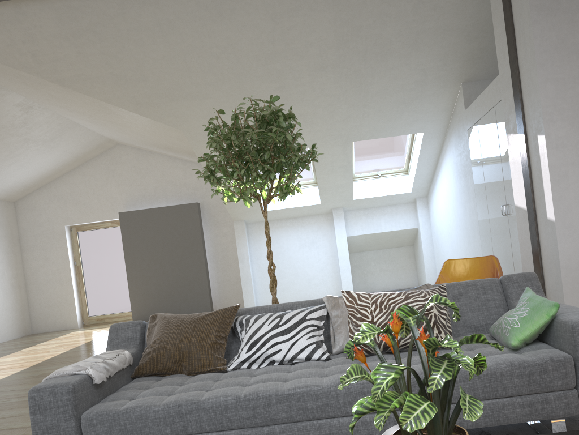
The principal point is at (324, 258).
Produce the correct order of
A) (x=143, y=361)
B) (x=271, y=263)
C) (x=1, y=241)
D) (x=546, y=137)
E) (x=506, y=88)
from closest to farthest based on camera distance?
1. (x=143, y=361)
2. (x=271, y=263)
3. (x=546, y=137)
4. (x=506, y=88)
5. (x=1, y=241)

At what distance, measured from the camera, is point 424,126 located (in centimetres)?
716

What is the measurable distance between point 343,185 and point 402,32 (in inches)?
132

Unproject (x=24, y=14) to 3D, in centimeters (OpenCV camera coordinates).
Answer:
(-283, -231, 473)

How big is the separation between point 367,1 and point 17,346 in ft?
25.5

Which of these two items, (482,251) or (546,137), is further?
(482,251)

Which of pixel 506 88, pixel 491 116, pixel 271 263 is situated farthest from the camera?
pixel 491 116

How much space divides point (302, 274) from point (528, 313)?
7282 mm

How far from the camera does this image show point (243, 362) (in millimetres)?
2568

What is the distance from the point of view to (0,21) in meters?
4.77

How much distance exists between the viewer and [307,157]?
3503 mm

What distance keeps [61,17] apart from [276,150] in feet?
9.83

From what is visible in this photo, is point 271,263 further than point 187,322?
Yes

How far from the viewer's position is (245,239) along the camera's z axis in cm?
934

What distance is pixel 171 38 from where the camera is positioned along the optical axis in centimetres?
519

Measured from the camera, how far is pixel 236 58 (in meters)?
5.55

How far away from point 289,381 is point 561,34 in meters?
3.38

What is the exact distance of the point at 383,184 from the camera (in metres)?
9.04

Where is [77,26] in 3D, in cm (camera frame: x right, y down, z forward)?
(-243, -228, 493)

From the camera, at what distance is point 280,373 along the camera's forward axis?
7.83 ft

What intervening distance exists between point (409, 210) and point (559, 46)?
5653 millimetres

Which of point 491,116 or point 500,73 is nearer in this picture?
point 500,73

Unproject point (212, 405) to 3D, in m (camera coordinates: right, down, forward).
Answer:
(-0.47, 0.61, 2.11)
